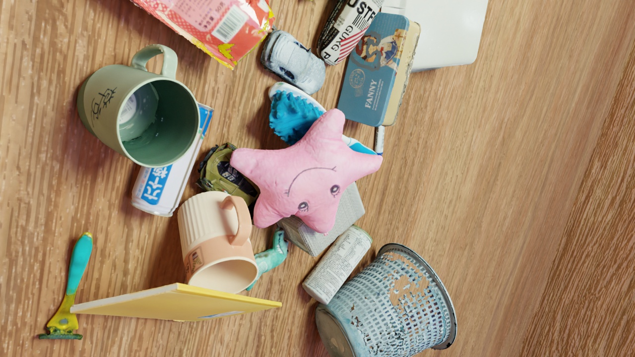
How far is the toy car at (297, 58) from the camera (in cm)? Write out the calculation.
Endpoints: (264, 42), (324, 81)
Real size ≈ 9.7 cm
Size in the image = √((324 − 264)² + (81 − 42)²) = 72 px
Focal length ≈ 460 px
Depth = focal length × real size / size in the image = 460 × 9.7 / 72 = 62.0 cm
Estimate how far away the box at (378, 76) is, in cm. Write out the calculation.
Endpoints: (392, 13), (362, 124)
Real size ≈ 18.0 cm
Size in the image = √((392 − 362)² + (124 − 13)²) = 115 px
Depth = focal length × real size / size in the image = 460 × 18.0 / 115 = 72.0 cm
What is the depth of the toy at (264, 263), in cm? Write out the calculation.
Endpoints: (286, 240), (245, 289)
Real size ≈ 9.8 cm
Size in the image = √((286 − 245)² + (289 − 240)²) = 64 px
Depth = focal length × real size / size in the image = 460 × 9.8 / 64 = 70.4 cm
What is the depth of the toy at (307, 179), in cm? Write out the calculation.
Endpoints: (253, 214), (383, 159)
Real size ≈ 18.8 cm
Size in the image = √((383 − 253)² + (214 − 159)²) = 141 px
Depth = focal length × real size / size in the image = 460 × 18.8 / 141 = 61.3 cm
